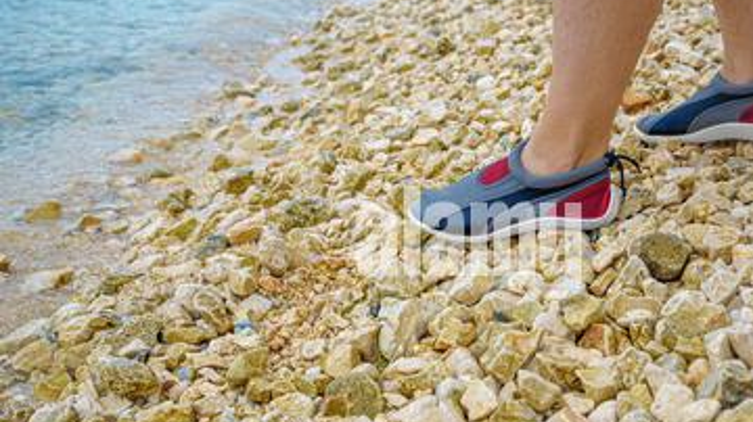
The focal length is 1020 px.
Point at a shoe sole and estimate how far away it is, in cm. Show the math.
Position in the image: (528, 224)
Endpoints: (413, 224), (618, 212)
Size in pixels = √((618 − 413)² + (224 − 212)²) = 205 px
Actual size ≈ 28.1 cm
Distance from the camera = focal length × actual size ÷ size in pixels = 1020 × 28.1 ÷ 205 = 139.8 cm
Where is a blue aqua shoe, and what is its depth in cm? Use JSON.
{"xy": [741, 111], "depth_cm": 150.2}
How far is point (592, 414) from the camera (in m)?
1.13
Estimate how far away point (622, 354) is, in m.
1.20
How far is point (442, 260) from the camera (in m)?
1.41
